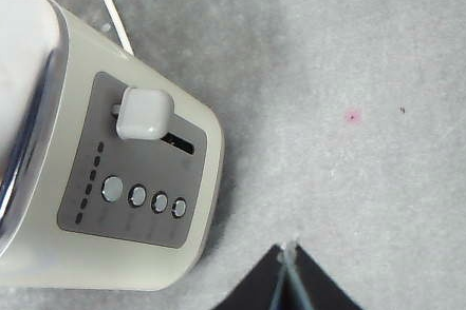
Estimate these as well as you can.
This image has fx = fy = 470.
With the camera turning rightward, would whatever is at the centre of the current view leave the shot earlier or later than the short grey lever knob near column 145, row 112?
A: later
B: earlier
-> A
Would taping a card over the left half of the image leave the short grey lever knob near column 145, row 112 mostly uncovered?
A: yes
B: no
-> B
